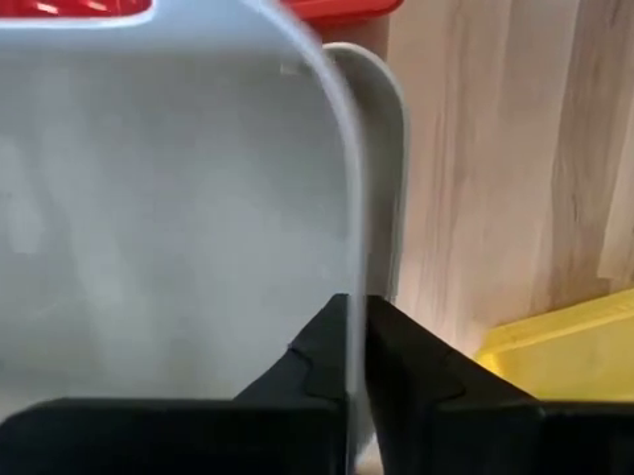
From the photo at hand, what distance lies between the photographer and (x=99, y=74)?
14.7 cm

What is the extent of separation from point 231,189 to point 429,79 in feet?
0.753

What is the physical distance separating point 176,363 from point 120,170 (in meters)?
0.077

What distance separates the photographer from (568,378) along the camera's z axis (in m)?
0.339

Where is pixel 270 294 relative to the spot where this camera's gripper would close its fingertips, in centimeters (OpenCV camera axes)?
(-2.9, 0.1, 4.7)

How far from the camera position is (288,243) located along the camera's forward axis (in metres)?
0.151

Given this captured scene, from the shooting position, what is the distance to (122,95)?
14.8 centimetres

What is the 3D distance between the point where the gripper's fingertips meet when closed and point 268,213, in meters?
0.057

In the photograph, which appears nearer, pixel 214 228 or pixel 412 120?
pixel 214 228

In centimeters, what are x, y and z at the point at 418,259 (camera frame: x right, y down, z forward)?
(8.3, 1.8, 35.1)

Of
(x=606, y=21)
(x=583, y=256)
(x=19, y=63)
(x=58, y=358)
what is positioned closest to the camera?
(x=19, y=63)

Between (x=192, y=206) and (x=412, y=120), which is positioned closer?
(x=192, y=206)

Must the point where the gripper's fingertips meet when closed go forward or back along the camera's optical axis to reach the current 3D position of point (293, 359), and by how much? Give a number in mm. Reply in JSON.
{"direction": "back", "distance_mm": 39}

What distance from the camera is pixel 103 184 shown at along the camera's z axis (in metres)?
0.158

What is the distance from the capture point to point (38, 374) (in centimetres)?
17.9

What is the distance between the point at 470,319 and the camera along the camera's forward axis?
0.352 meters

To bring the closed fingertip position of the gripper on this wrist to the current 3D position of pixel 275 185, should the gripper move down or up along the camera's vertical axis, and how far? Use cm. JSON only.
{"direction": "up", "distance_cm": 3.8}

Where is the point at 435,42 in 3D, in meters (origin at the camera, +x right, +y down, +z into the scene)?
(0.088, -0.144, 0.315)

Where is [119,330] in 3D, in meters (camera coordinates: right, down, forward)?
(-0.078, 0.037, 0.170)

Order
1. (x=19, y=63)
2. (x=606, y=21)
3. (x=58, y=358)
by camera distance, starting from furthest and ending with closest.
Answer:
(x=606, y=21) > (x=58, y=358) > (x=19, y=63)

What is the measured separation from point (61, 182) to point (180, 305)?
6.4 cm

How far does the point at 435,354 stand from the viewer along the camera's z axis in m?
0.072

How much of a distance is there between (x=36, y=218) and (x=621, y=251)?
36.7 cm

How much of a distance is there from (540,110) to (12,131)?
1.039 ft

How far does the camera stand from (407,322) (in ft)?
0.287

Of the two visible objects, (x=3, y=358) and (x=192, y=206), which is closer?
(x=192, y=206)

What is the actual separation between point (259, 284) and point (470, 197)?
230 millimetres
